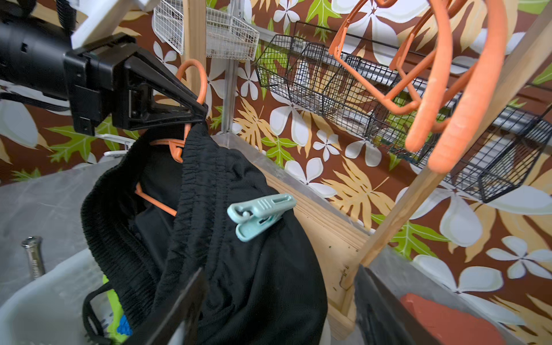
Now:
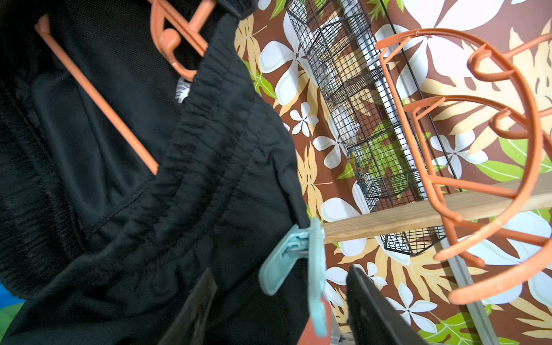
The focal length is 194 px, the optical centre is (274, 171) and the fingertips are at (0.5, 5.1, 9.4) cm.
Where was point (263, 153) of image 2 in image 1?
[232, 172]
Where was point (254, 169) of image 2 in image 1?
[232, 184]
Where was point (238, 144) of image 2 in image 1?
[216, 176]
